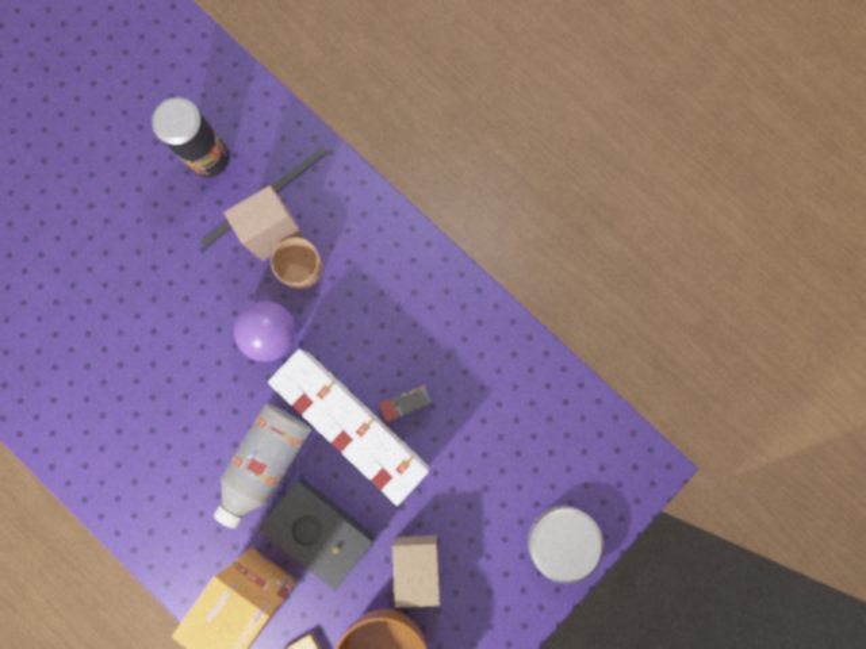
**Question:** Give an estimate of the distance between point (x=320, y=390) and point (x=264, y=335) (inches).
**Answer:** 3.6

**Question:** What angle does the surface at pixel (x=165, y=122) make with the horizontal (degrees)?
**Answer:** 0

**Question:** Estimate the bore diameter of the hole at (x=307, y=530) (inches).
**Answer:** 1.4

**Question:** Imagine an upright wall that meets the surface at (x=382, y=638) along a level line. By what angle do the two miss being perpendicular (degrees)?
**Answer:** 0

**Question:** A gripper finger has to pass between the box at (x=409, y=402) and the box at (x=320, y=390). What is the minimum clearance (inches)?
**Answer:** 0.2

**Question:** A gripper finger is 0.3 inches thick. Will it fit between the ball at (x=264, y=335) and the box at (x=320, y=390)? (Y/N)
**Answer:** Y

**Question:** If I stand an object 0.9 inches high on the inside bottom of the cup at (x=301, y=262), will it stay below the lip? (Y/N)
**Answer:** Y

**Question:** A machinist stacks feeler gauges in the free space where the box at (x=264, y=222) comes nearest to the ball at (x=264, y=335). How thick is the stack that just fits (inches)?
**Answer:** 2.3

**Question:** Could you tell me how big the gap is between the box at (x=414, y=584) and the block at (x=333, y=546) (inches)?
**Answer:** 0.9

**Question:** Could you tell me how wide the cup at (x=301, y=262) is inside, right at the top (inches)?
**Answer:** 2.1

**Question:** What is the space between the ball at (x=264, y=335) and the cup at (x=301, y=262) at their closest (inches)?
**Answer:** 1.1

